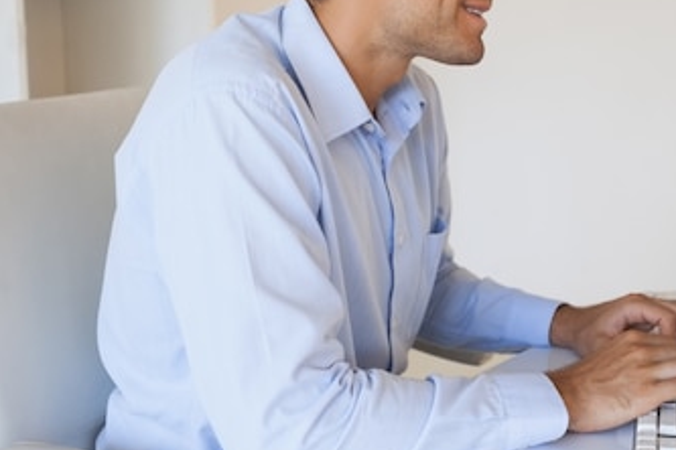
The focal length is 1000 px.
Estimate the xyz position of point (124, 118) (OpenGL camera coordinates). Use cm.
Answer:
(-26, 13, -126)

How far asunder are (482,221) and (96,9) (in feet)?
4.35

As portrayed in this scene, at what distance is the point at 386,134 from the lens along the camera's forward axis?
1192 mm

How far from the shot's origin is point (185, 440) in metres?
1.10

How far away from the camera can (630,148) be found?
2690mm

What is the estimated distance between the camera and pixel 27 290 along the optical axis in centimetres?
113

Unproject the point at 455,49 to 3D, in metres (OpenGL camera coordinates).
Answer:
(0.14, 0.21, -1.18)

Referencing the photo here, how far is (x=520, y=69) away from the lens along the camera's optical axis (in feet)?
9.51

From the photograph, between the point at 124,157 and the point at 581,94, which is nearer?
the point at 124,157

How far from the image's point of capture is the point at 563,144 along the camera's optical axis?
112 inches

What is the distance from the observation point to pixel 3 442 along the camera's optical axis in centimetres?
110

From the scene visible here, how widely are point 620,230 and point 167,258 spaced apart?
2048 mm

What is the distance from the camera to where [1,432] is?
1101mm

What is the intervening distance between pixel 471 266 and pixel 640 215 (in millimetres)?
621

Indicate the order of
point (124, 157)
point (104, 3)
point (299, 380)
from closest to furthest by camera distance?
1. point (299, 380)
2. point (124, 157)
3. point (104, 3)

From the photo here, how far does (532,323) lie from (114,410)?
51 centimetres

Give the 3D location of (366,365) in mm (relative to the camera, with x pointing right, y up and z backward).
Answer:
(34, -162, -1167)

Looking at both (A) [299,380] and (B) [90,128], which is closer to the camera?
(A) [299,380]

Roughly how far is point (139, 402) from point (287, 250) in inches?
13.1

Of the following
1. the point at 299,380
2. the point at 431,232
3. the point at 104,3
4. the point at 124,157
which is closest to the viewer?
the point at 299,380

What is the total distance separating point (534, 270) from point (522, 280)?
0.20ft

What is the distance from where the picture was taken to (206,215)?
907 mm

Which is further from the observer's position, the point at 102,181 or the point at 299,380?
the point at 102,181
